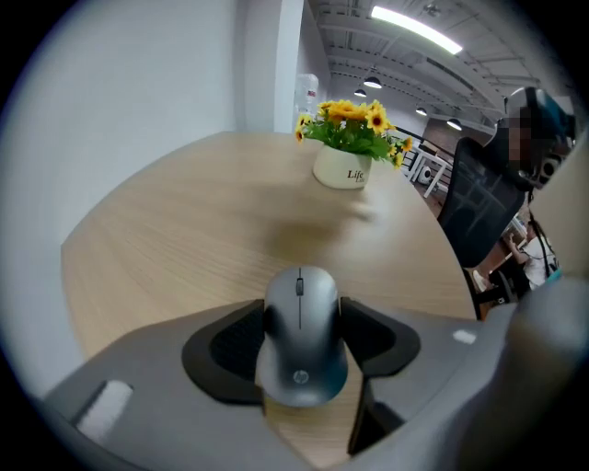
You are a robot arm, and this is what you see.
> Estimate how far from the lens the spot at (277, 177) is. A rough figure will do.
0.30 m
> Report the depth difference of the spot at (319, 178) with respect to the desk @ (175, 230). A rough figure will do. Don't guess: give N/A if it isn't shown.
0.11 m
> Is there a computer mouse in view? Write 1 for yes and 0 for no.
1
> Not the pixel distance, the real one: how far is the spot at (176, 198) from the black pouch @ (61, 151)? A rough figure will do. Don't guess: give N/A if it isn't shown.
N/A
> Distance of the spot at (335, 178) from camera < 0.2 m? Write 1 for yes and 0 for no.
0
